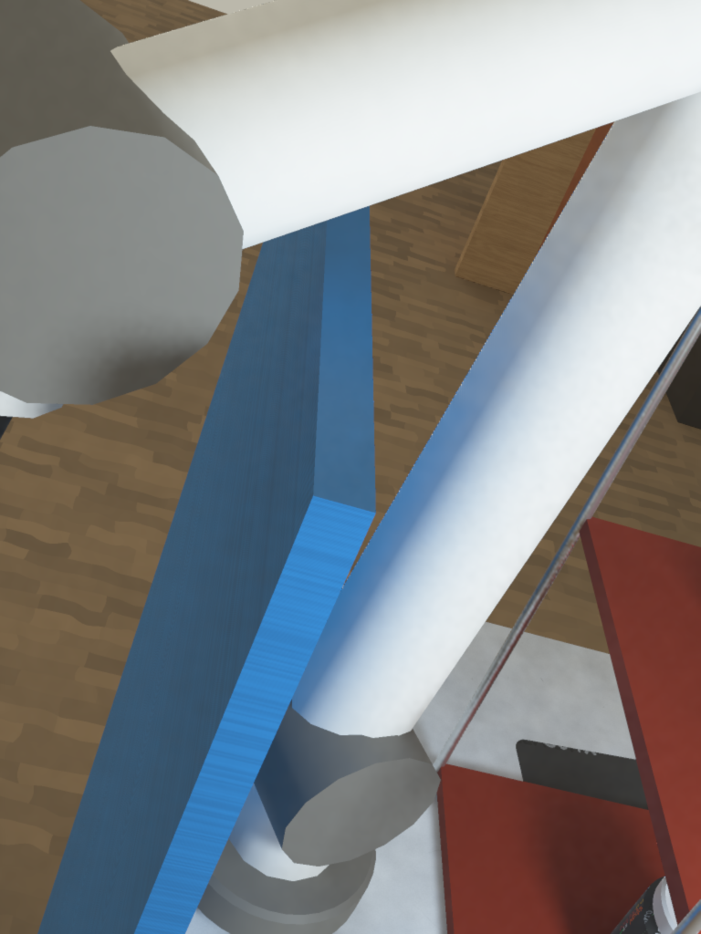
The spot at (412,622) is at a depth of 63 cm.
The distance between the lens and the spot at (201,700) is 48 cm.
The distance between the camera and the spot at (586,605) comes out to 245 cm.
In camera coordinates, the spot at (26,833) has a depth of 161 cm.
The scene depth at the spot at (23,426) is 230 cm.
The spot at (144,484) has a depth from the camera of 228 cm.
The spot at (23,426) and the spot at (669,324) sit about 192 cm from each other.
